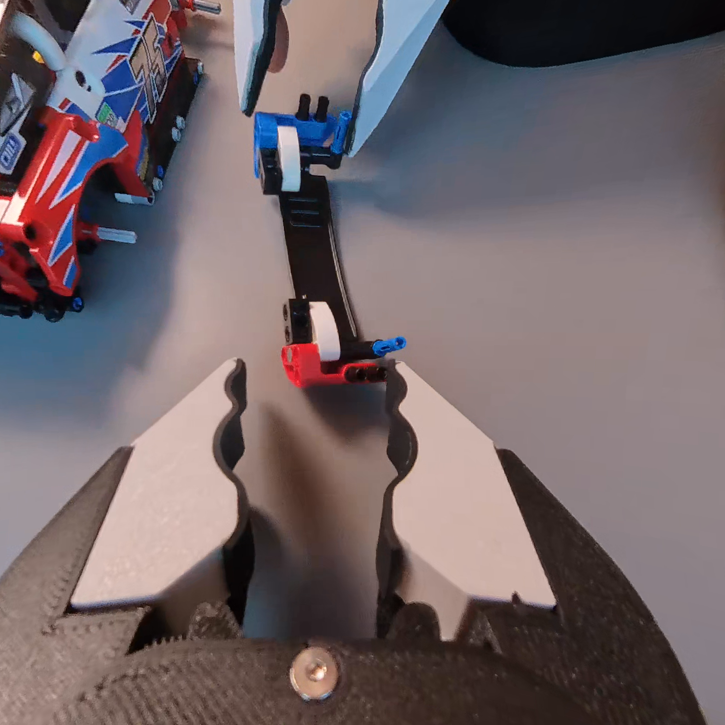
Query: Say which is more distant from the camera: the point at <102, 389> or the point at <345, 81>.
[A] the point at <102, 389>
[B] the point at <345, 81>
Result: B
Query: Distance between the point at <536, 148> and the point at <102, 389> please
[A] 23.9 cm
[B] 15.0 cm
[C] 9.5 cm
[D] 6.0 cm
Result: A
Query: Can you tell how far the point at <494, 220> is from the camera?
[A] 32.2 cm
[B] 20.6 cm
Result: B
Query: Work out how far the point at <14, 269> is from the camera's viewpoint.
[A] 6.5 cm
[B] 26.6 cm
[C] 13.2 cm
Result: C
